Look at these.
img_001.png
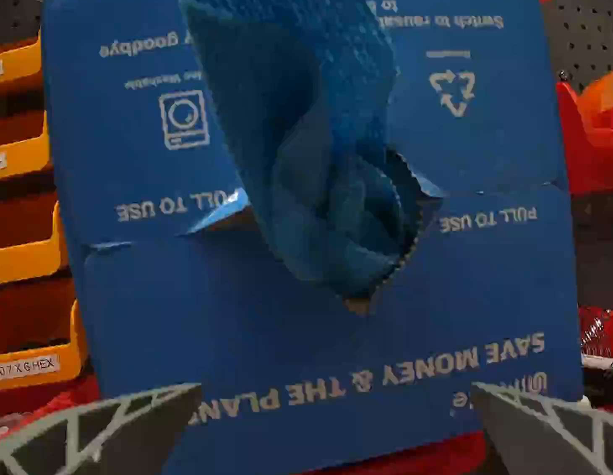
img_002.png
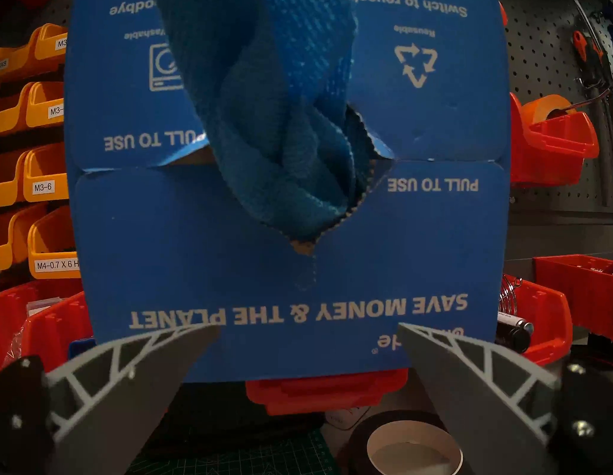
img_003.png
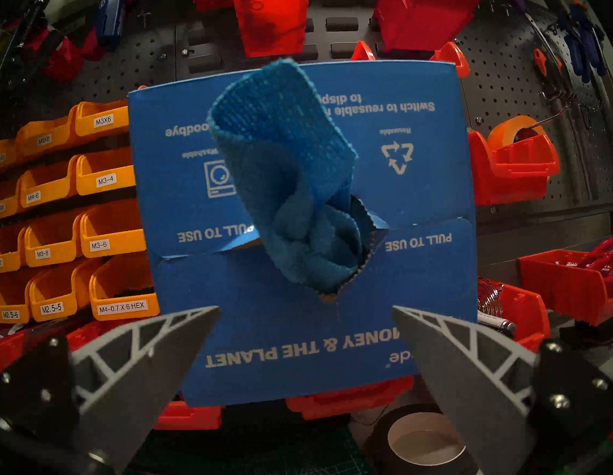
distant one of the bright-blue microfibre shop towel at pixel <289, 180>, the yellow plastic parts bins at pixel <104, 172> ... The yellow plastic parts bins
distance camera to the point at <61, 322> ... 26 cm
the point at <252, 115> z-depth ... 8 cm
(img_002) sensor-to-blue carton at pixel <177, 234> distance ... 11 cm
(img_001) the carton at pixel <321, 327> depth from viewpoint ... 14 cm
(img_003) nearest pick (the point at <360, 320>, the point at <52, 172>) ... The point at <360, 320>
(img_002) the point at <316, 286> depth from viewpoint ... 11 cm
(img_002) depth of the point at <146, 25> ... 9 cm
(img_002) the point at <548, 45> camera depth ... 38 cm
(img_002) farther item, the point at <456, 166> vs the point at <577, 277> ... The point at <577, 277>
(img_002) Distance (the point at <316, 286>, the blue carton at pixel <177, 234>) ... 6 cm
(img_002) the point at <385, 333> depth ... 12 cm
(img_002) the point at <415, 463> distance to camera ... 22 cm
